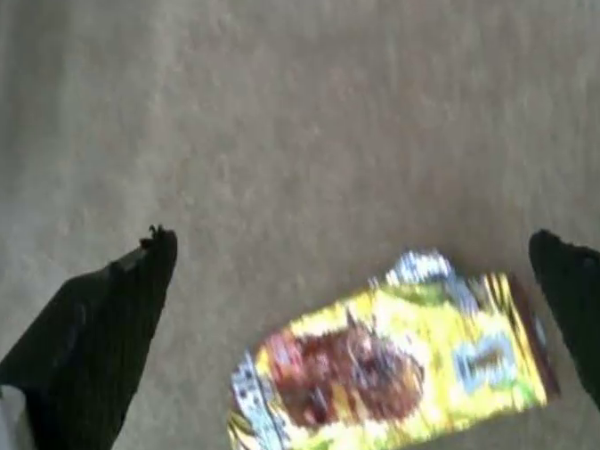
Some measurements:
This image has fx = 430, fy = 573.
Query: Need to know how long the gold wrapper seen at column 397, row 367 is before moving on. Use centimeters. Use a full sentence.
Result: At full length, the gold wrapper seen at column 397, row 367 measures close to 18.9 cm.
